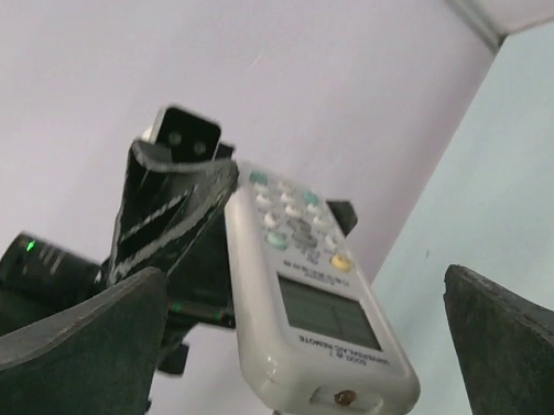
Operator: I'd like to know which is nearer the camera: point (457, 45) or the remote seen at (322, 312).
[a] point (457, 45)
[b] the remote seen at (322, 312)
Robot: b
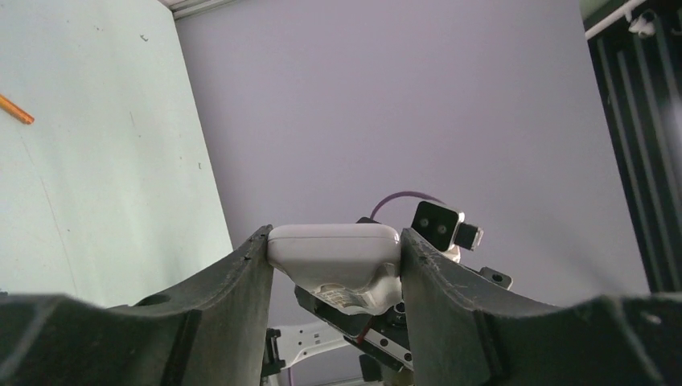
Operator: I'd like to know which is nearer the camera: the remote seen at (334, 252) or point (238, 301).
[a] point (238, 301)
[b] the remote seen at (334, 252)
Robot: a
